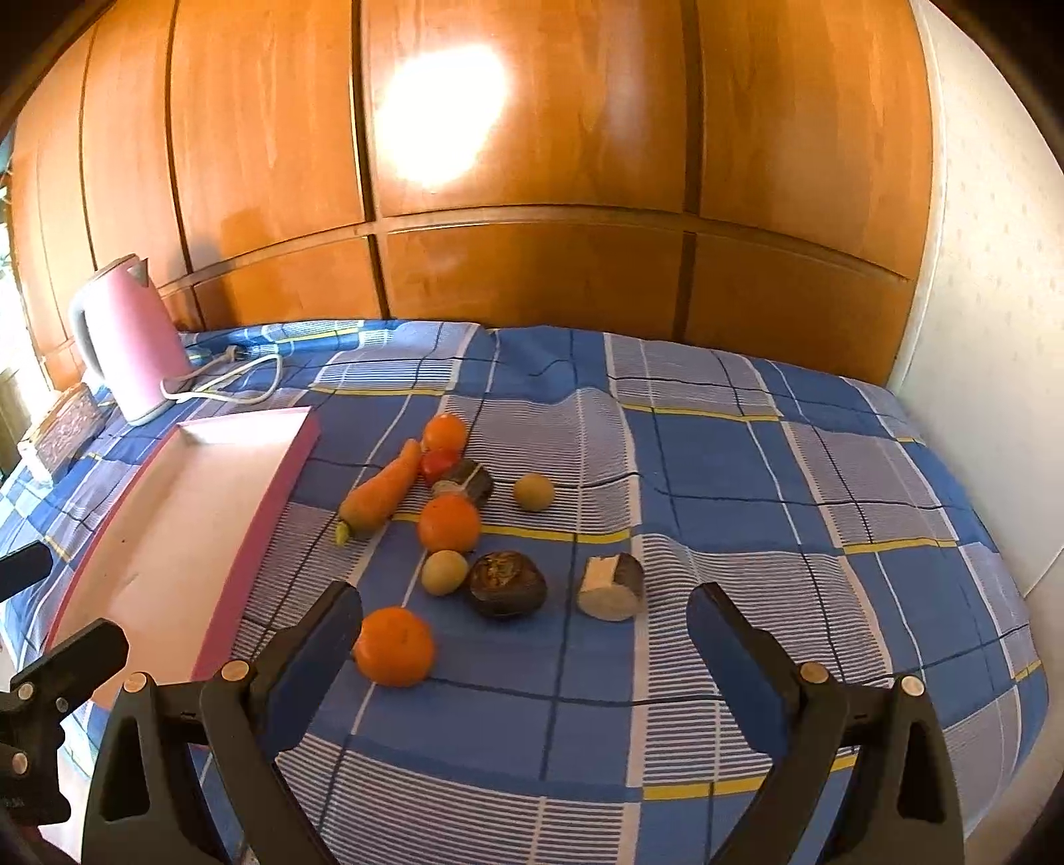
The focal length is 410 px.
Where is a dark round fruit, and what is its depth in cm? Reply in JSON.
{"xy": [507, 587], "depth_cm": 20.7}
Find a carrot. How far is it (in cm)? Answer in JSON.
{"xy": [374, 500], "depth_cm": 25.8}
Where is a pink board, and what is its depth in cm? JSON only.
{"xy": [219, 523], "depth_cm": 26.0}
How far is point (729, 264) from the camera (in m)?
0.41
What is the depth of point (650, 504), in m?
0.26
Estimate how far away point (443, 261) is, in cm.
45.9
